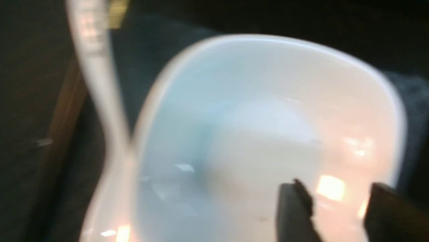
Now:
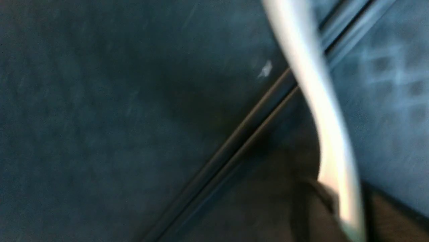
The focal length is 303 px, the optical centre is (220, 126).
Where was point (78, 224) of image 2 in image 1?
out of view
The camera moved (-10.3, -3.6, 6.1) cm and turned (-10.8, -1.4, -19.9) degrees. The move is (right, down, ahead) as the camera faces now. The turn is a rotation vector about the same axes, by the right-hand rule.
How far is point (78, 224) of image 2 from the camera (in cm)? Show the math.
Match in image 1: out of view, so can't triangulate
Depth ≈ 15.6 cm
